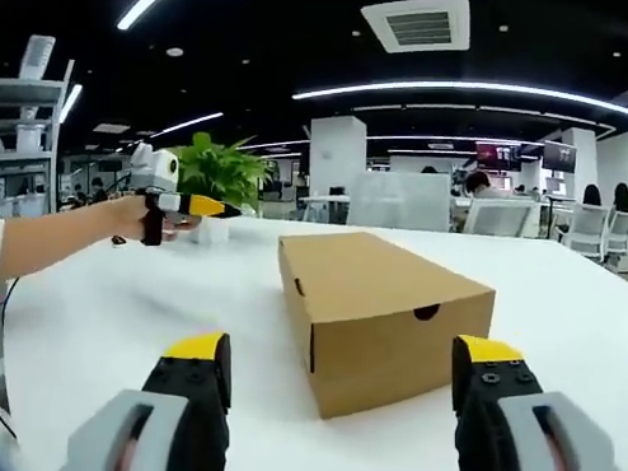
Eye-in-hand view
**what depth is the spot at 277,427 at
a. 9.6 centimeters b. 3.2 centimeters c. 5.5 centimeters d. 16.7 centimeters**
d.

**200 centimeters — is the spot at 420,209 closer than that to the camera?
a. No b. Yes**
b.

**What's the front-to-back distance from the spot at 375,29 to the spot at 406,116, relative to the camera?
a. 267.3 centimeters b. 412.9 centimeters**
a.

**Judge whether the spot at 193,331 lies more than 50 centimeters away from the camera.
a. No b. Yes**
a.

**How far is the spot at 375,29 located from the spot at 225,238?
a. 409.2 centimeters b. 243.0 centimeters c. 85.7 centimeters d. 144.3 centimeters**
b.

